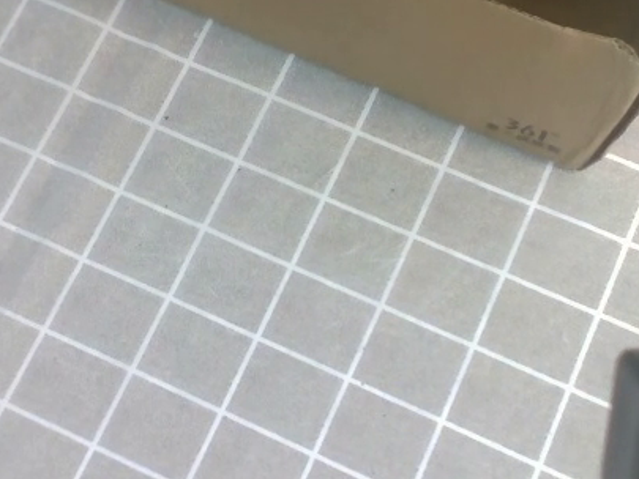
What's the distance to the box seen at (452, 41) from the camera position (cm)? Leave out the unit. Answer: 40.1
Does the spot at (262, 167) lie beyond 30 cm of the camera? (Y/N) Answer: Y
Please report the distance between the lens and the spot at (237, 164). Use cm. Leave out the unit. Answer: 48.3
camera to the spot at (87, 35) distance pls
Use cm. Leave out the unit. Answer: 50.4
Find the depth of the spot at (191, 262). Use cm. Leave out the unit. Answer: 46.9
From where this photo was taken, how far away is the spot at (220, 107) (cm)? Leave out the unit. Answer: 49.1
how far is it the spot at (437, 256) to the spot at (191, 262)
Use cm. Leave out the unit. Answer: 12.2
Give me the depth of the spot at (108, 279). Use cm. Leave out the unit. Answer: 46.8
